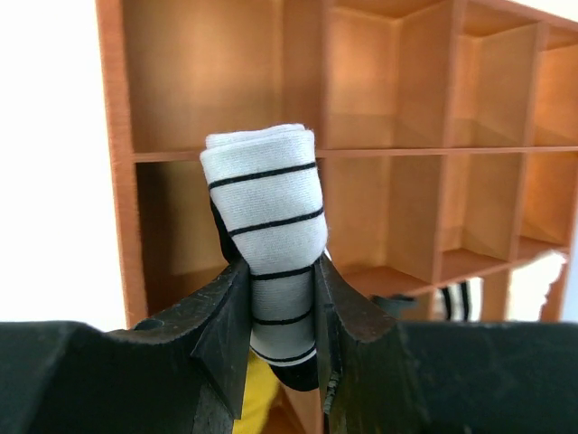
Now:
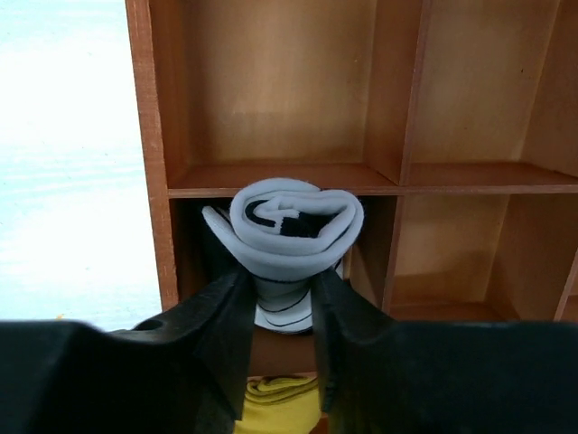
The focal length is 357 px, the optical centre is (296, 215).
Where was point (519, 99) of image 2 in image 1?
[383, 99]
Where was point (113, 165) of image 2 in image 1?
[39, 157]
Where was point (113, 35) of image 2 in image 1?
[41, 23]
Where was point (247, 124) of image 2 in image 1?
[180, 114]
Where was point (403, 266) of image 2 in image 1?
hidden
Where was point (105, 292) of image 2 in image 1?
[23, 306]
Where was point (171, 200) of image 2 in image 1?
[136, 164]
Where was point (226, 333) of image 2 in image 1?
on the gripper
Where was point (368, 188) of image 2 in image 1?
hidden
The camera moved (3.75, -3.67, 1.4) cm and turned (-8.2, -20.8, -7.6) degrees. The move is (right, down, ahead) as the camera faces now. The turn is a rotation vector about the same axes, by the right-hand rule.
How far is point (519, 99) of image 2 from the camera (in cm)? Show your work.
Same point in image 1: (383, 99)
Lens distortion: small
With the camera's turn undone = (383, 99) rotated by (8.2, 20.8, 7.6) degrees = (577, 35)
Parallax in y = 35 - 99 = -64 px
Pixels from centre = 35 - 215 = -180 px
Depth = (focal length × move down - pixels from centre × move ahead) / parallax = (357 × (-3.67) - (-180) × 1.4) / (-64) = (-1310.19 - (-252)) / (-64) = -1058.19 / (-64) = 16.5 cm
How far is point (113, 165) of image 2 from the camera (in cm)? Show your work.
Same point in image 1: (39, 157)
Lens distortion: small
With the camera's turn undone = (39, 157) rotated by (8.2, 20.8, 7.6) degrees = (206, 95)
Parallax in x = 206 - 113 = 93 px
Pixels from centre = 206 - 296 = -90 px
Depth = (focal length × move right - pixels from centre × move ahead) / parallax = (357 × 3.75 - (-90) × 1.4) / 93 = (1338.75 - (-126)) / 93 = 1464.75 / 93 = 15.8 cm
